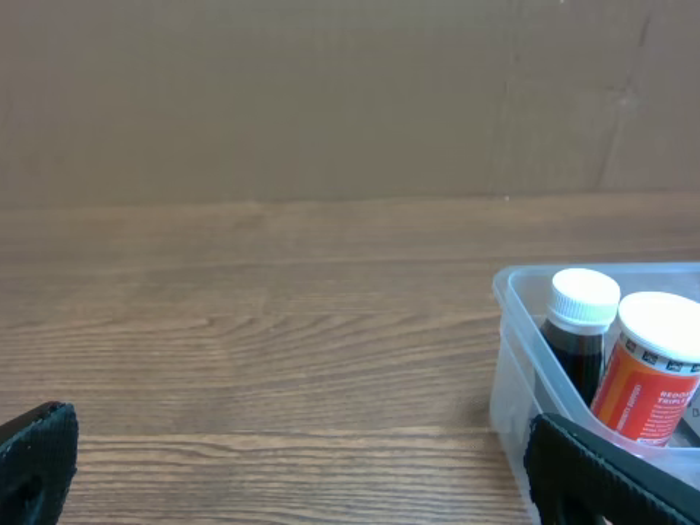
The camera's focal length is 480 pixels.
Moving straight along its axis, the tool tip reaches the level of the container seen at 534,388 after 107 mm.
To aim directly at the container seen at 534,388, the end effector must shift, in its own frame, down.
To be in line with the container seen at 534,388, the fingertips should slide 113 mm right.
